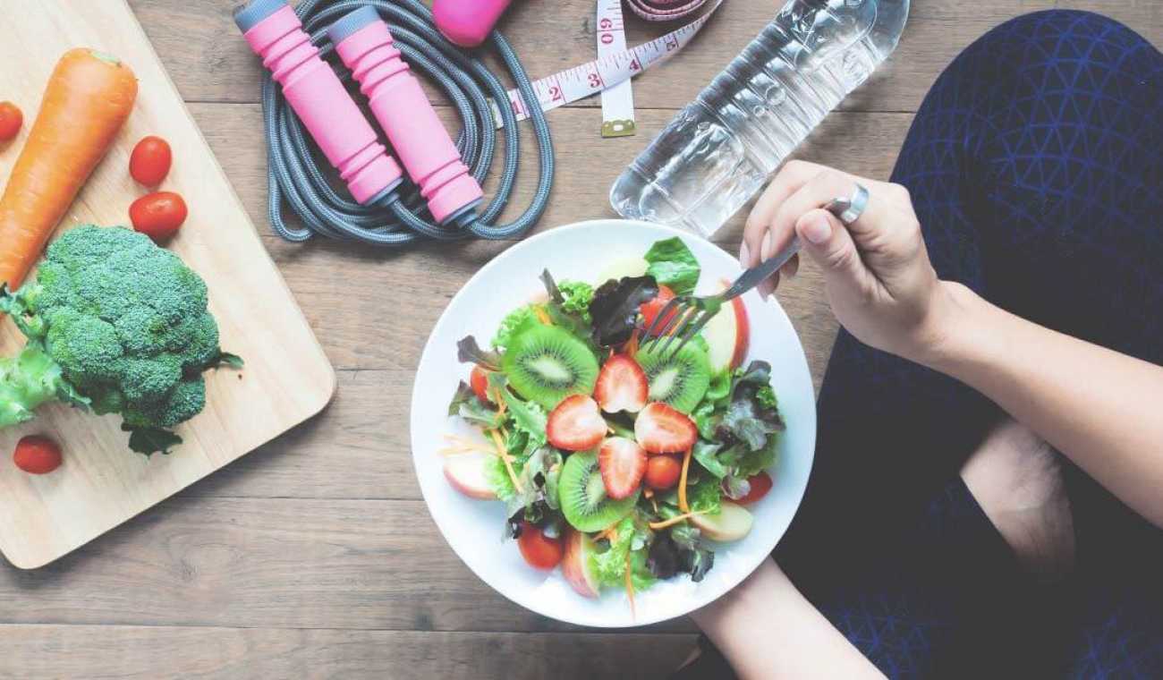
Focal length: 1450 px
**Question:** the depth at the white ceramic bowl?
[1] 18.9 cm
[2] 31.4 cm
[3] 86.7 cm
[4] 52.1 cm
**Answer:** [3] 86.7 cm

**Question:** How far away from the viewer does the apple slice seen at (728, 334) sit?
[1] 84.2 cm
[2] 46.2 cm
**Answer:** [1] 84.2 cm

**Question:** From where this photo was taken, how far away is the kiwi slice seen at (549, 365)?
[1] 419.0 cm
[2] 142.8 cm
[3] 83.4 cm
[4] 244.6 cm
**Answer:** [3] 83.4 cm

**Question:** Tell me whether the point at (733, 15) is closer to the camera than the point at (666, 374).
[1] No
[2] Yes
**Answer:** [1] No

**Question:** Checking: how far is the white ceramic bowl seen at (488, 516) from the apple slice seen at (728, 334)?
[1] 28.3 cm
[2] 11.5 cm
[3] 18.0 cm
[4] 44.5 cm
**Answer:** [3] 18.0 cm

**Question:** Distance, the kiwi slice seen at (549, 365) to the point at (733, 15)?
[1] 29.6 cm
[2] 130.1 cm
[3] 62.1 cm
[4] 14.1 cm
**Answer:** [1] 29.6 cm

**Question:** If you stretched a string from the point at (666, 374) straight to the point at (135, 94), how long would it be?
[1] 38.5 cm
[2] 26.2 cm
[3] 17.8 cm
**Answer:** [1] 38.5 cm

